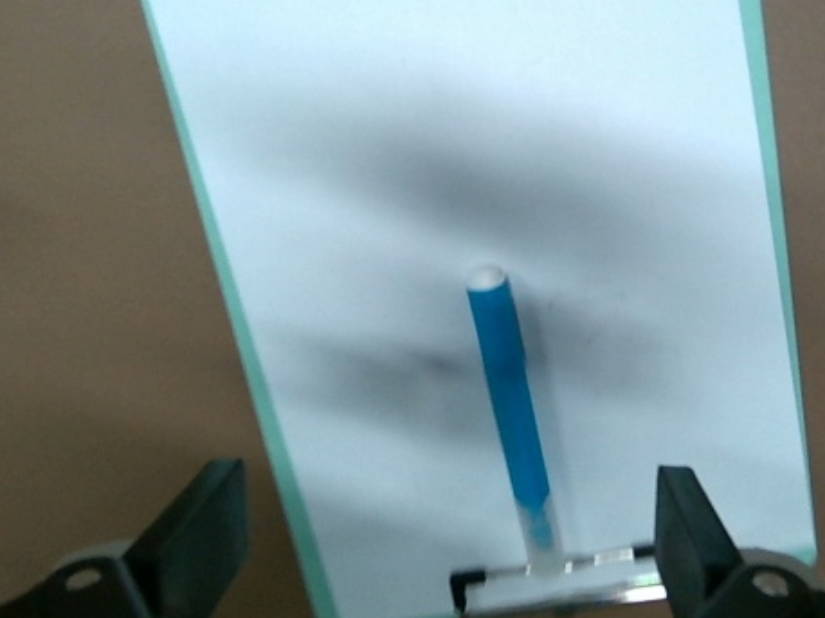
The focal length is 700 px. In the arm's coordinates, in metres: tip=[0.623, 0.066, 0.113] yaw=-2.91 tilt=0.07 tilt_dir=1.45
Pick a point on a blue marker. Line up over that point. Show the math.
Blue marker: at (489, 289)
Where the gripper would land: (479, 332)
Error right in the image: about 0.004 m
Error up in the image: about 0.017 m
Image right, in the arm's axes = (cos(yaw), sin(yaw)) = (cos(-2.91), sin(-2.91)) = (-0.973, -0.230)
Image up, in the arm's axes = (-sin(yaw), cos(yaw)) = (0.230, -0.973)
Move = error right * image right + error up * image up = 0.004 * (-0.973, -0.230) + 0.017 * (0.230, -0.973) = (0.000, -0.017) m
New position = tip + move = (0.623, 0.066) + (0.000, -0.017) = (0.623, 0.049) m
Distance to move = sqrt(0.000^2 + (-0.017)^2) = 0.017 m
Lined up before the move (within 0.02 m)? 0.017 < 0.02, so yes
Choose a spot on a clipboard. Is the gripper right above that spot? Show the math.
Clipboard: at (449, 62)
Where the gripper would land: (479, 332)
Error right in the image: about -0.009 m
Error up in the image: about 0.101 m
Image right, in the arm's axes = (cos(yaw), sin(yaw)) = (cos(-2.91), sin(-2.91)) = (-0.973, -0.230)
Image up, in the arm's axes = (-sin(yaw), cos(yaw)) = (0.230, -0.973)
Move = error right * image right + error up * image up = -0.009 * (-0.973, -0.230) + 0.101 * (0.230, -0.973) = (0.032, -0.096) m
New position = tip + move = (0.623, 0.066) + (0.032, -0.096) = (0.655, -0.030) m
Distance to move = sqrt(0.032^2 + (-0.096)^2) = 0.101 m
Lined up (within 0.02 m)? 0.101 >= 0.02, so no
